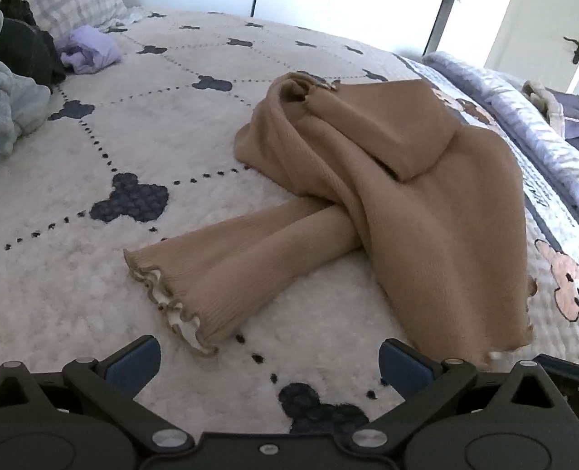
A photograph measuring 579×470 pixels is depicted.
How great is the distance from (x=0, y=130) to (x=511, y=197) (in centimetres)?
44.1

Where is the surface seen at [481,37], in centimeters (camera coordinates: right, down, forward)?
(161.1, -167.7, 215.5)

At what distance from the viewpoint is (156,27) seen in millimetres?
712

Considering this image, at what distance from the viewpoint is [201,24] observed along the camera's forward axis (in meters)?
0.79

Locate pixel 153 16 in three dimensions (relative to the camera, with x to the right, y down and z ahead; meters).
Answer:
(-0.404, -0.689, 0.833)

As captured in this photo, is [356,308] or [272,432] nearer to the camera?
[272,432]

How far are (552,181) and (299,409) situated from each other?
728 mm

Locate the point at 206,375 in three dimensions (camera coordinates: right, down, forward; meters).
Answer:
(-0.043, 0.074, 0.165)

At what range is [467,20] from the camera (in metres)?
2.17

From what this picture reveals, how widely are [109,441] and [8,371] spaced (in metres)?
0.05

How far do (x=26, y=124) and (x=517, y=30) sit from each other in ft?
8.90

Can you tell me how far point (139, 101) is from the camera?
0.38m

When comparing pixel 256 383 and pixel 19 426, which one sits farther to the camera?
pixel 256 383

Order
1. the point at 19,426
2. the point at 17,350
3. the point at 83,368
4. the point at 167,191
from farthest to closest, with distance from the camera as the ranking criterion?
the point at 167,191 > the point at 17,350 > the point at 83,368 > the point at 19,426

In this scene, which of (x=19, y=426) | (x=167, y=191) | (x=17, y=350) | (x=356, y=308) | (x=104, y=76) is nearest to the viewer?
(x=19, y=426)

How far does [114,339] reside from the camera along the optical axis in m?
0.17

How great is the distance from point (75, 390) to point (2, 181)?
280mm

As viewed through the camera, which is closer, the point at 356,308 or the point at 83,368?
the point at 83,368

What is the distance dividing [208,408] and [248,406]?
0.069 ft

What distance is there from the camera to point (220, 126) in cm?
36.5

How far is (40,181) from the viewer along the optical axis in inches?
9.52

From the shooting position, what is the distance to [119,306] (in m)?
0.18

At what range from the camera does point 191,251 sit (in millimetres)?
205
